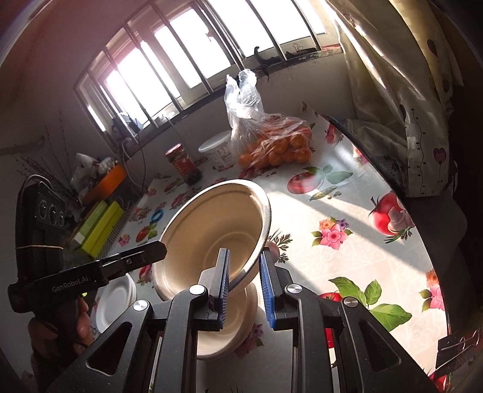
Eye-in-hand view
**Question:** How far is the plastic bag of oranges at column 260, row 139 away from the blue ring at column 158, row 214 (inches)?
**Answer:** It comes to 15.3 in.

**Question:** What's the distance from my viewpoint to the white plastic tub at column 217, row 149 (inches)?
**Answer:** Its depth is about 20.6 in.

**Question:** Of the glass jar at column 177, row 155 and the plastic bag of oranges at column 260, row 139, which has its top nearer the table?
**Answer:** It's the glass jar.

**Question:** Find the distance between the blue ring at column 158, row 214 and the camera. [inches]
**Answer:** I'd say 22.0 in.

